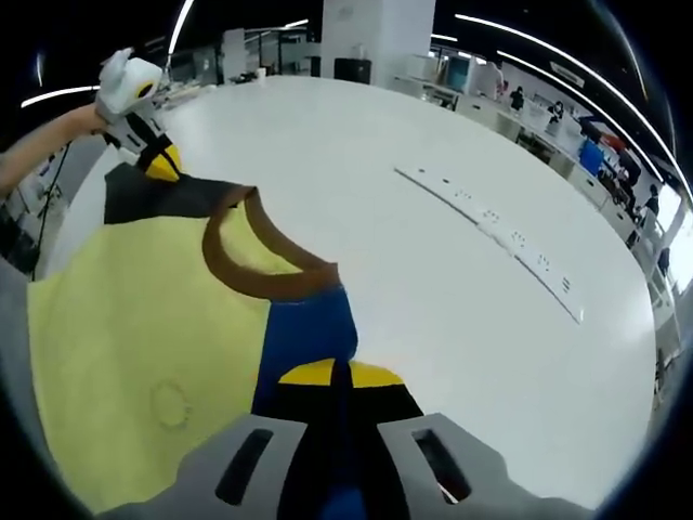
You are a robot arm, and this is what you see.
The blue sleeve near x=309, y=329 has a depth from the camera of 5.1 inches.
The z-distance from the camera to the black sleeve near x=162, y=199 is 8.2 inches.
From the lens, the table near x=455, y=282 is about 6.4 inches away.
